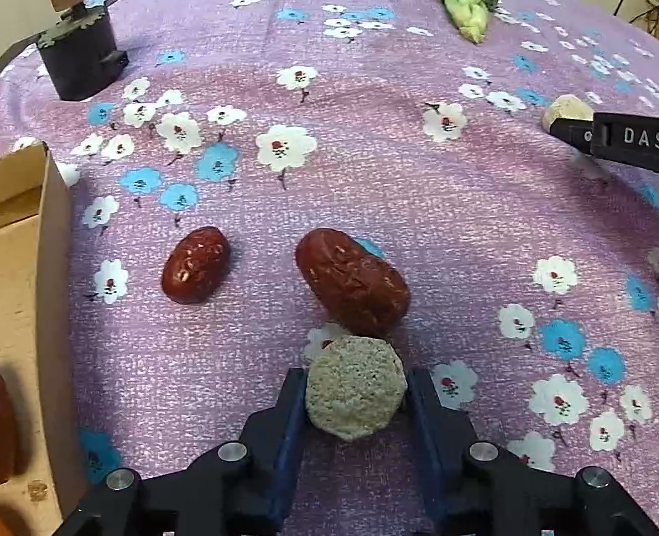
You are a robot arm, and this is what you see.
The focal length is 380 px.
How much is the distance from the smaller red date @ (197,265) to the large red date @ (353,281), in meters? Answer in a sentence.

The segment joining the smaller red date @ (197,265) and the large red date @ (353,281) has a length of 0.055 m.

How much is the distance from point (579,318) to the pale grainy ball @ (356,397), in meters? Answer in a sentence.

The segment joining point (579,318) and the pale grainy ball @ (356,397) has a length of 0.109 m.

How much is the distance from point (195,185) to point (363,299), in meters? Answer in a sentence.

The segment joining point (195,185) and point (363,299) has a length of 0.101 m.

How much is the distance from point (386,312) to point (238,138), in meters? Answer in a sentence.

The segment joining point (386,312) and point (238,138) has a length of 0.108 m.

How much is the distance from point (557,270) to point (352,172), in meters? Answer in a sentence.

The segment joining point (557,270) and point (352,172) has a length of 0.103 m.

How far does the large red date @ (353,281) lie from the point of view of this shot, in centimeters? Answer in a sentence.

Seen from the camera, the large red date @ (353,281) lies at a depth of 12.3 cm.

